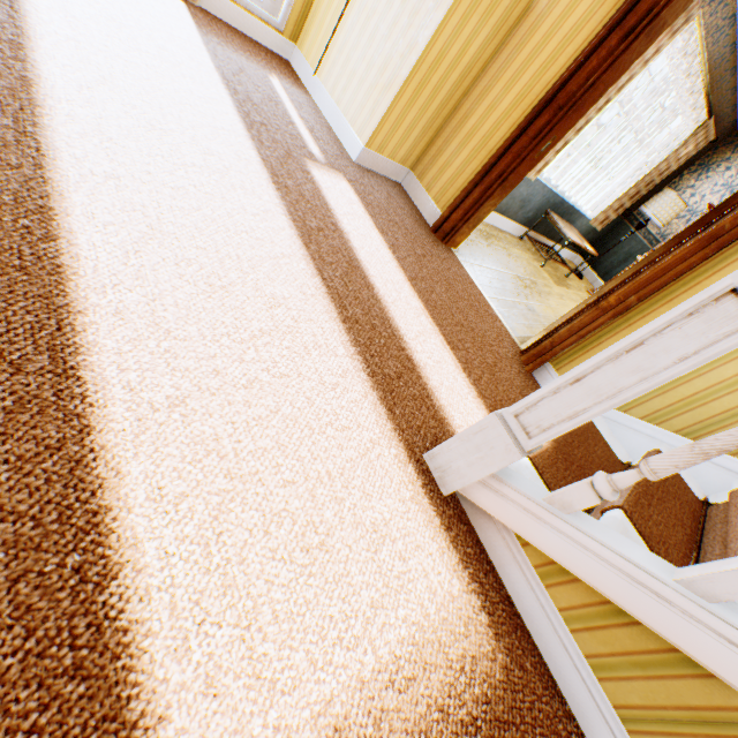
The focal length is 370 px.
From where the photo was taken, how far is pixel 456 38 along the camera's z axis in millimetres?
2842

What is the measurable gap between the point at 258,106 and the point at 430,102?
57.7 inches

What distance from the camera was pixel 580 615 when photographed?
53.6 inches

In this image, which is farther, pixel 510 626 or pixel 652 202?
pixel 652 202

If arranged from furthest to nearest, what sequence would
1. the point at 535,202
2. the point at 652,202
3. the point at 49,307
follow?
the point at 652,202, the point at 535,202, the point at 49,307

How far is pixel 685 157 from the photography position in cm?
589

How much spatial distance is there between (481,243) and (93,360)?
4199 mm

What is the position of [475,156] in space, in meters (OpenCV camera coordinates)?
(0.95, -1.89, 3.27)

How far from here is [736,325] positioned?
3.18 feet

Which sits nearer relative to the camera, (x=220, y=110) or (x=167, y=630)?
(x=167, y=630)

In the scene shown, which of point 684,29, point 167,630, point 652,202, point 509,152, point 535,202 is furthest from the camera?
point 652,202

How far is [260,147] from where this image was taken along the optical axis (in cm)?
248

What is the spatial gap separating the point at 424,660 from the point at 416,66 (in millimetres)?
3725

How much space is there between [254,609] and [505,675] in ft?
3.19

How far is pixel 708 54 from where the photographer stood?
167 inches

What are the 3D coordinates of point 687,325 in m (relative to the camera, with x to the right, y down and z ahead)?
(0.90, -0.12, 1.04)

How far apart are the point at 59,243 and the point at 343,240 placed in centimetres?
153

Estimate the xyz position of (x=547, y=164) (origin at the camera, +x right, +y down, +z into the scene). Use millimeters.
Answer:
(2167, -2490, 4488)

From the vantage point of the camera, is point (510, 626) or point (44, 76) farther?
point (44, 76)

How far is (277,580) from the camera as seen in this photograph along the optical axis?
105 centimetres

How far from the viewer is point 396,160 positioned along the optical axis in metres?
3.59

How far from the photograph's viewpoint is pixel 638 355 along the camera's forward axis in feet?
3.68

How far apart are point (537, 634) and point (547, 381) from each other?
193 cm
